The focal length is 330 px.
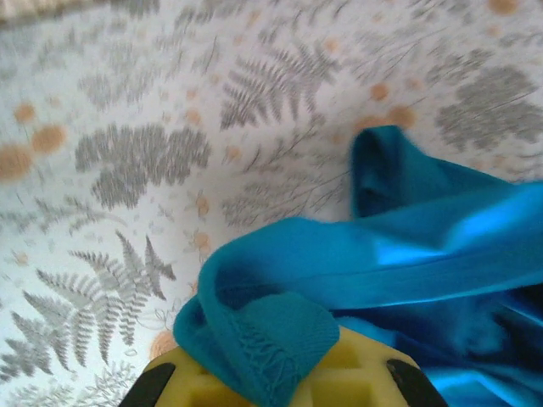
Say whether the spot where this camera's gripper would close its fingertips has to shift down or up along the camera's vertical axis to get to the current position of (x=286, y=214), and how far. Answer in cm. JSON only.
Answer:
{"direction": "up", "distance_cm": 2.4}

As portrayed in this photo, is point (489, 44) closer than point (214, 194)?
No

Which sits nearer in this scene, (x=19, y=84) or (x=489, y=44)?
(x=19, y=84)

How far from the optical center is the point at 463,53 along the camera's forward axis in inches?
15.98

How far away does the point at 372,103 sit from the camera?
372 millimetres

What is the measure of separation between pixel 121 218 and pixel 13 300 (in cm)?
11.0

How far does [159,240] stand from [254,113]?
16.4 centimetres

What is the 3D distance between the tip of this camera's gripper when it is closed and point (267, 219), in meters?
0.23

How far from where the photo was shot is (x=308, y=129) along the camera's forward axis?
0.35 meters

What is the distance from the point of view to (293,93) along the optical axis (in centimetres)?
36.5

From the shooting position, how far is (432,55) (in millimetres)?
400

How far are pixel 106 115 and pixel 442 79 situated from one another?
381mm

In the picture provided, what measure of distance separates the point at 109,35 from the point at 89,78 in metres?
0.06

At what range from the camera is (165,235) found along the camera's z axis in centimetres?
30.8

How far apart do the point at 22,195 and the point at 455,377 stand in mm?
378

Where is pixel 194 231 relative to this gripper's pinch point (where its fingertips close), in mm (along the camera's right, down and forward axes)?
(-77, -9, 218)

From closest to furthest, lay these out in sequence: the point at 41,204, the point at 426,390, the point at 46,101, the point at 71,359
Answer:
1. the point at 426,390
2. the point at 71,359
3. the point at 41,204
4. the point at 46,101

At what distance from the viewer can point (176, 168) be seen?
0.33 m

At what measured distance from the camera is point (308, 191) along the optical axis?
0.33 meters

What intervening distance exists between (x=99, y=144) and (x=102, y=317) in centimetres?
16.5

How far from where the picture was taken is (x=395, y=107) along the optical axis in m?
0.37

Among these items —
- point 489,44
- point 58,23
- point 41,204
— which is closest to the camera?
point 41,204

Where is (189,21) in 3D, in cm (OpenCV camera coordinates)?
(-9.8, -21.1, 37.9)

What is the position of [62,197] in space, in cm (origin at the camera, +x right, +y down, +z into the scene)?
(-20.0, -0.6, 30.8)

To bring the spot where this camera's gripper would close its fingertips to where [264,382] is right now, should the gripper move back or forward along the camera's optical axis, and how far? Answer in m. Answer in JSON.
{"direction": "back", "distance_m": 0.037}

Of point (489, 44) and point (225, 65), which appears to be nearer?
point (225, 65)

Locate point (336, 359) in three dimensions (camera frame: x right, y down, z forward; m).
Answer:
(0.014, 0.034, 0.073)
